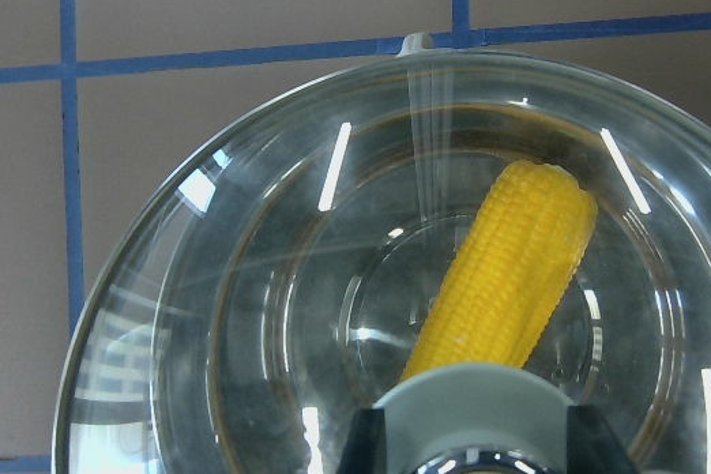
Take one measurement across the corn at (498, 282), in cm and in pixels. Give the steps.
True size ≈ 4.9 cm
Edge pixels: (455, 260), (553, 310)
Size in pixels = sqrt((553 - 455)^2 + (310 - 260)^2) = 110 px
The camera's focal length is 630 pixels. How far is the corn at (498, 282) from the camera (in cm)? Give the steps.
Distance from the camera = focal length * true size / size in pixels = 630 * 4.9 / 110 = 28.1 cm
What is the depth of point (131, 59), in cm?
38.3
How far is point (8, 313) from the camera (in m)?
0.380
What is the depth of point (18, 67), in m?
0.387
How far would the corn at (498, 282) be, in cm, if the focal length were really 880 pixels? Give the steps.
Distance from the camera = focal length * true size / size in pixels = 880 * 4.9 / 110 = 39.2 cm
